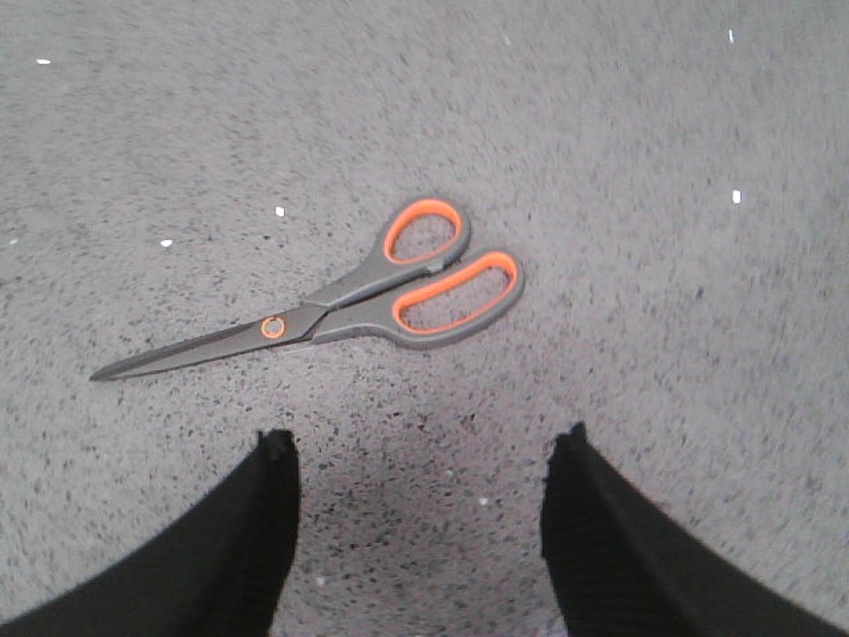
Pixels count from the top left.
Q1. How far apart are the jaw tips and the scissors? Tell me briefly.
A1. Straight-line range from the fingertips to the scissors: 0.188 m.

